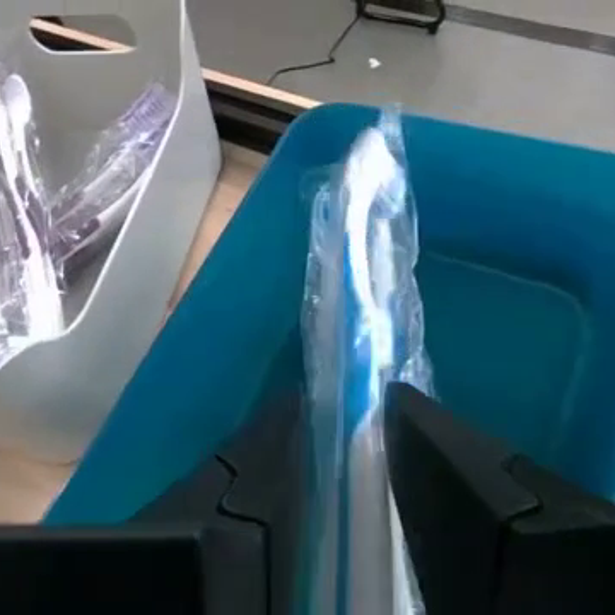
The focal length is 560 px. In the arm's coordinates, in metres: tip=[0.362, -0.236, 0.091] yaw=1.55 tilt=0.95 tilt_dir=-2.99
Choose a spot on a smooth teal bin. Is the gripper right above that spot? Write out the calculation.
Smooth teal bin: at (552, 219)
Going straight down, the gripper lands at: (397, 510)
Gap right in the picture ≈ 0.065 m
Gap up in the picture ≈ 0.087 m
Picture right, in the arm's axes = (cos(yaw), sin(yaw)) = (cos(1.55), sin(1.55)) = (0.021, 1.000)
Picture up, in the arm's axes = (-sin(yaw), cos(yaw)) = (-1.000, 0.021)
Move = gap right × picture right + gap up × picture up = 0.065 × (0.021, 1.000) + 0.087 × (-1.000, 0.021) = (-0.086, 0.067) m
New position = tip + move = (0.362, -0.236) + (-0.086, 0.067) = (0.276, -0.169) m
Length of the move = √((-0.086)² + 0.067²) = 0.109 m
Lined up (within 0.02 m)? 0.109 ≥ 0.02, so no
